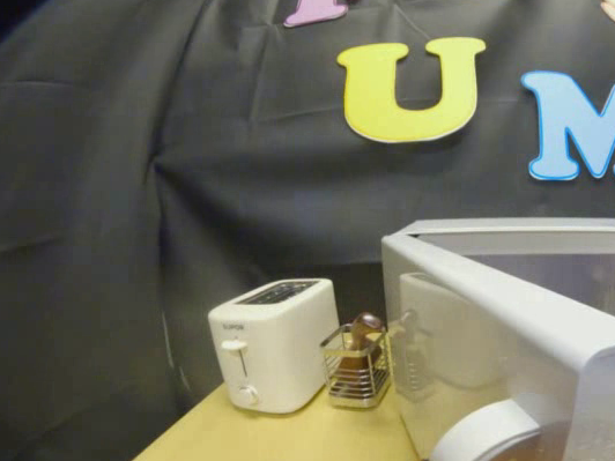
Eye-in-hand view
Of the spot at pixel [481, 32] and the curved white door handle seen at [478, 448], which has the smaller depth?
Answer:
the curved white door handle seen at [478, 448]
What is the direct line distance between the curved white door handle seen at [478, 448] and the toaster seen at [269, 339] in cm?
Answer:
42.0 cm
How far does the spot at pixel [481, 32] sit from the spot at pixel [364, 329] in cm?
Answer:
84.7 cm
Distance of the spot at pixel [594, 108] relative to the spot at pixel [555, 403] in cm?
Answer:
89.0 cm
In the actual world, the spot at pixel [459, 276] is how far from the spot at pixel [340, 320] in cm?
Answer:
68.6 cm
How far does the spot at pixel [139, 218] lie from the point of view of this shot in cm?
Answer:
87.6 cm
From this vantage point, how far off is the toaster seen at [269, 339] in cm?
Answer:
48.7 cm
distance from camera to the spot at pixel [459, 276] in cm?
Answer:
17.1 cm
